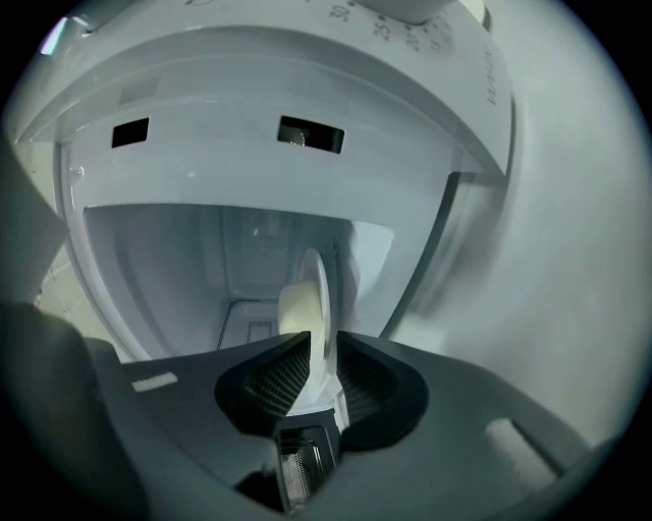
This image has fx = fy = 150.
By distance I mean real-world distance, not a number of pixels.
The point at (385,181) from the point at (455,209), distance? I'd say 7.0 cm.
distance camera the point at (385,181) About 6.5 cm from the camera.
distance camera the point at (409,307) Its depth is about 12.7 cm.
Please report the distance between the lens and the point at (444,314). About 9.3 cm.
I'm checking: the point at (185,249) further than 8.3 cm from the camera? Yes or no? Yes
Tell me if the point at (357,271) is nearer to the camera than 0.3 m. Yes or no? Yes
